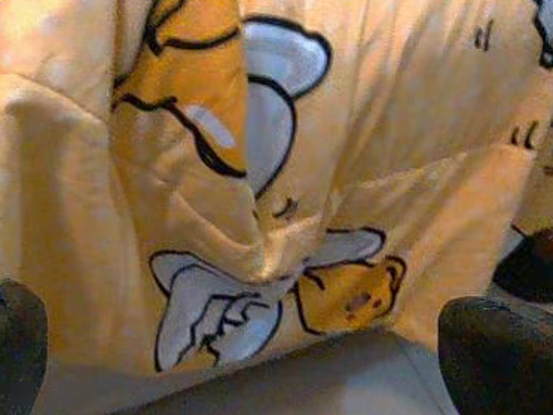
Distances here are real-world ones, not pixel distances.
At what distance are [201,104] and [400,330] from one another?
1.365 feet

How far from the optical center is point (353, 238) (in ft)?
1.887

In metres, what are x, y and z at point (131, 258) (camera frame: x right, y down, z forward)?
(-0.100, 0.035, 0.406)

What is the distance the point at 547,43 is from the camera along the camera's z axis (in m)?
0.545

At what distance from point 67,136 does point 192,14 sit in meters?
0.094

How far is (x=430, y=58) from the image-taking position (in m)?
0.477

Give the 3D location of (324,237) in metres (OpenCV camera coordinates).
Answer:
(0.042, 0.028, 0.552)

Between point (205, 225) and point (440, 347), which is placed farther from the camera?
point (205, 225)

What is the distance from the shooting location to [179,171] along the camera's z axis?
1.220 feet

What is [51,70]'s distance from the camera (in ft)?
0.962

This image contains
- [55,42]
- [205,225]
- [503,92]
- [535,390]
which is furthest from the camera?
[503,92]

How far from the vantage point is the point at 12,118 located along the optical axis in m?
0.290

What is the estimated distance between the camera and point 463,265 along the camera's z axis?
61.8 cm

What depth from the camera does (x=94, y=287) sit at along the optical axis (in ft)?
1.252

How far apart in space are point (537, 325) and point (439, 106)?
448mm

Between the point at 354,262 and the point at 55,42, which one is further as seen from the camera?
the point at 354,262

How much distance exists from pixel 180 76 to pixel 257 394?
1.967 ft

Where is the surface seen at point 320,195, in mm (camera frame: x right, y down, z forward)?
(32, -8, 475)

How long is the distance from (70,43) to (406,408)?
0.748 m

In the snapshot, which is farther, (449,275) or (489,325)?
(449,275)

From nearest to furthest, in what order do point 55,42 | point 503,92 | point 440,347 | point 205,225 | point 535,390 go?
1. point 535,390
2. point 440,347
3. point 55,42
4. point 205,225
5. point 503,92

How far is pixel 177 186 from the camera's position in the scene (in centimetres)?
37.9

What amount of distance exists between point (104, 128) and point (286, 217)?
0.178 meters
